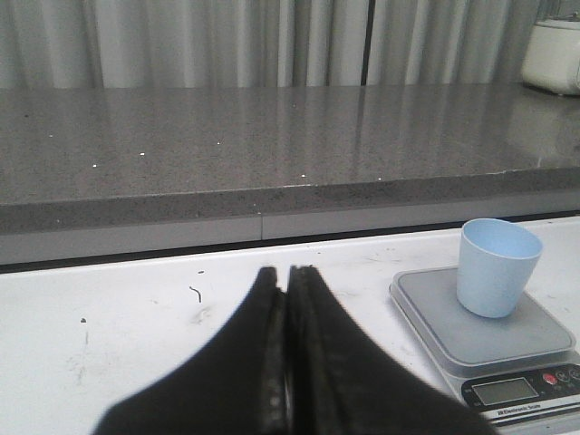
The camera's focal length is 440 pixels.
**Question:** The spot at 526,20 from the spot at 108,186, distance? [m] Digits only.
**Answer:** 1.20

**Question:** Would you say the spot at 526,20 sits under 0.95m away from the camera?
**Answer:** no

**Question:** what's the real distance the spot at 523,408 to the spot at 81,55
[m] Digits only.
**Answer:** 1.11

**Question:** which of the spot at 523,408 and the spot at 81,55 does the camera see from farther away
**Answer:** spot at 81,55

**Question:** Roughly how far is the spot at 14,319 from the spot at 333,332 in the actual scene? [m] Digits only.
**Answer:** 0.53

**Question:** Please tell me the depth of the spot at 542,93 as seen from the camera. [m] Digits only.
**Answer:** 1.18

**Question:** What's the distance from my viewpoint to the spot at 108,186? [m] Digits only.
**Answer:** 0.59

